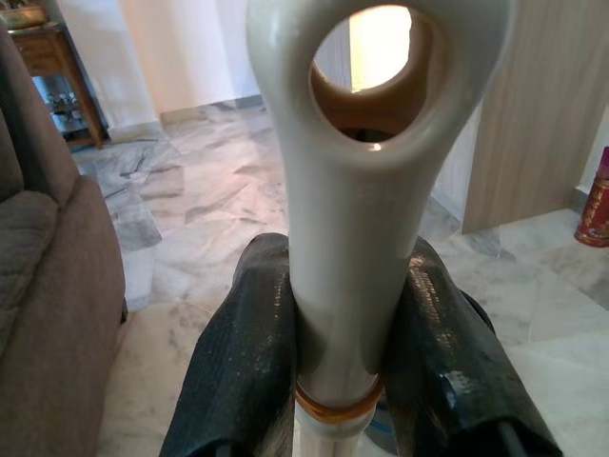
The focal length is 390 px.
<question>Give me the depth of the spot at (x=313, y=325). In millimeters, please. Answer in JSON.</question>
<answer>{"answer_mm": 70}</answer>
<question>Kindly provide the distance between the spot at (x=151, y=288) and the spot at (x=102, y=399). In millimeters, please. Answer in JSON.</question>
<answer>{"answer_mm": 458}</answer>
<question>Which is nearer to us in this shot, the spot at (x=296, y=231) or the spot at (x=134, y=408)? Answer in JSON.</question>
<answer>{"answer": "spot at (x=296, y=231)"}</answer>
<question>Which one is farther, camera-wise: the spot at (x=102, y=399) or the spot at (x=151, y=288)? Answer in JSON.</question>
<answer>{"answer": "spot at (x=151, y=288)"}</answer>
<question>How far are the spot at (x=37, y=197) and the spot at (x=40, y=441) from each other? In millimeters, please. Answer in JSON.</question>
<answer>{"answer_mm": 480}</answer>
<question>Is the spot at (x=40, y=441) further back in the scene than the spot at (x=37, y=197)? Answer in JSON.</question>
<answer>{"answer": false}</answer>
